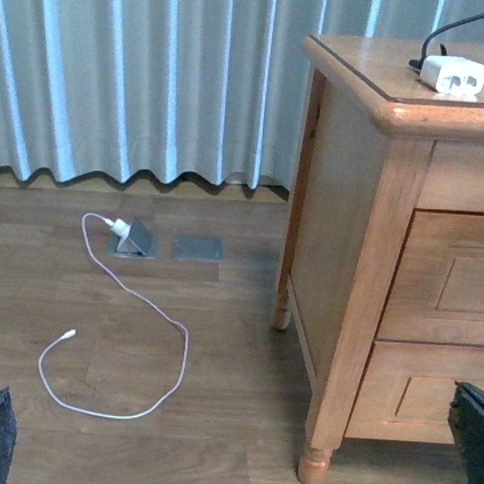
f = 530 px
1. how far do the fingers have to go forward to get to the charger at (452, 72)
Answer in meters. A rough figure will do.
0.39 meters ahead.
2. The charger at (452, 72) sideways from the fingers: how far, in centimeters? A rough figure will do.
For the charger at (452, 72): 22 centimeters right.
